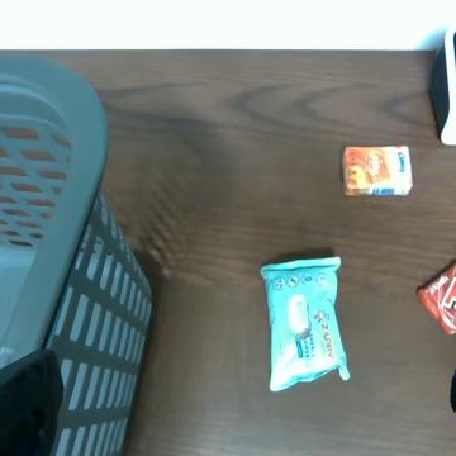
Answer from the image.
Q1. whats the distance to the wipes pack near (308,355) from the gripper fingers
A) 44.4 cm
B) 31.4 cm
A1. B

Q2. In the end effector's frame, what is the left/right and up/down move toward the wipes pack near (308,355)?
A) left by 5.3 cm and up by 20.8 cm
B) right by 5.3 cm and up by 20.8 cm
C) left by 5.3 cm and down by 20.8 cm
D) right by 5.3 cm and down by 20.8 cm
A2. D

